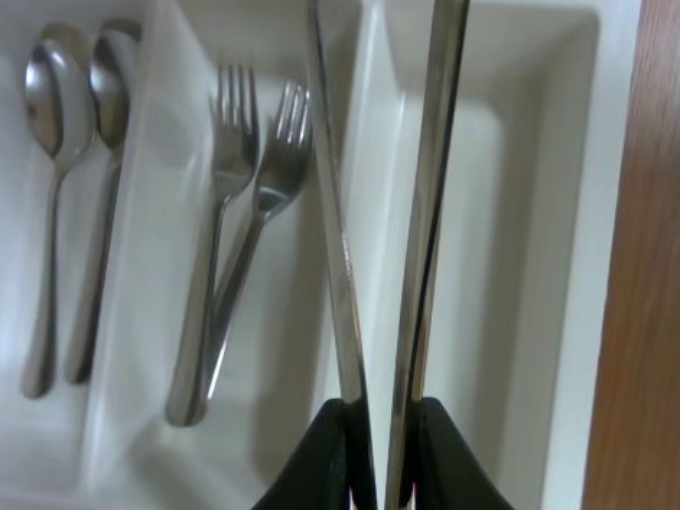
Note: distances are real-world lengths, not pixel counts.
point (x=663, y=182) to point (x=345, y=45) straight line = 17.0 centimetres
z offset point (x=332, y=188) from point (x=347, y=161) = 3.6 centimetres
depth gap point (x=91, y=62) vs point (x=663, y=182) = 3.9 centimetres
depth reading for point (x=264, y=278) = 25.7 centimetres
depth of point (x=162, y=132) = 24.2 centimetres
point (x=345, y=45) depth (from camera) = 22.2 centimetres
